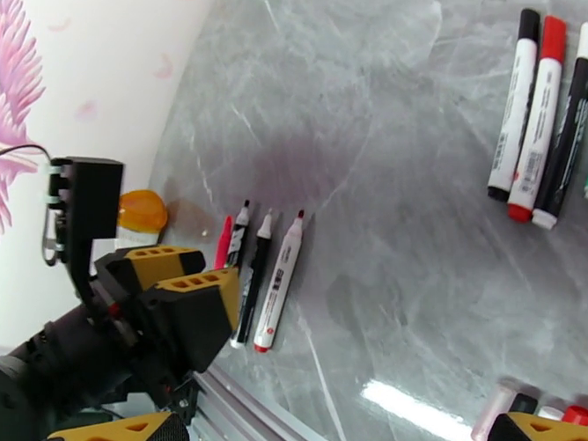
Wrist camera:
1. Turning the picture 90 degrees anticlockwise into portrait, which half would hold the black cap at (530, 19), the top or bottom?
top
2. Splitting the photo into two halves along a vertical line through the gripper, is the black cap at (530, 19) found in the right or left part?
right
